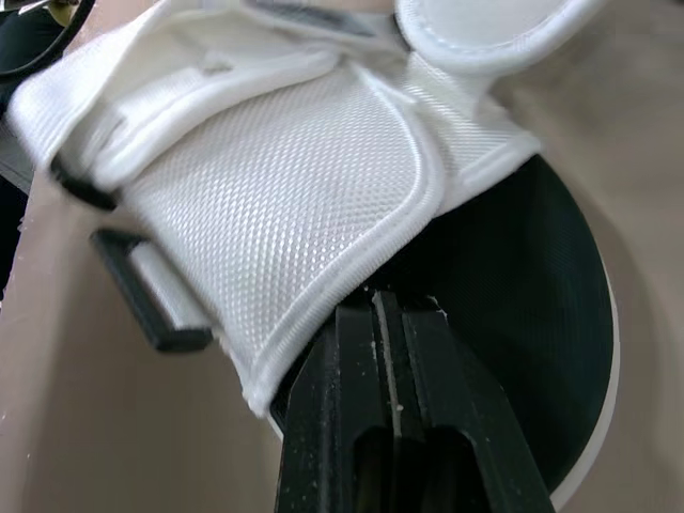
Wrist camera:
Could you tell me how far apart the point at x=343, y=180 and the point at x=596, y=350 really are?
About 7.4 centimeters.
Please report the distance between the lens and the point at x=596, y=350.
About 9.8 centimeters.
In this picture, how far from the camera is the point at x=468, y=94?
About 11.5 centimeters.
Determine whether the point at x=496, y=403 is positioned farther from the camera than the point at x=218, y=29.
Nope.
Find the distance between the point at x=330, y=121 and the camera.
About 10.8 centimeters.
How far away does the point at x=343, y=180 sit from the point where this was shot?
About 9.6 centimeters.
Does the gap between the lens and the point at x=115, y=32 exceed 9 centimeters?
Yep.
